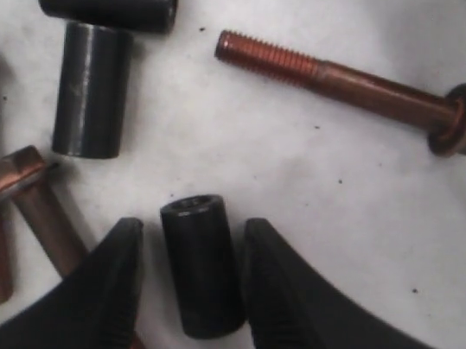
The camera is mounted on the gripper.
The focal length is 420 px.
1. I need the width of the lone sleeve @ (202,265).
1.7 centimetres.
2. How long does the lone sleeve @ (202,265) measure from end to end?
3.7 centimetres.
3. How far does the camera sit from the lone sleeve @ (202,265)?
11.0 centimetres.
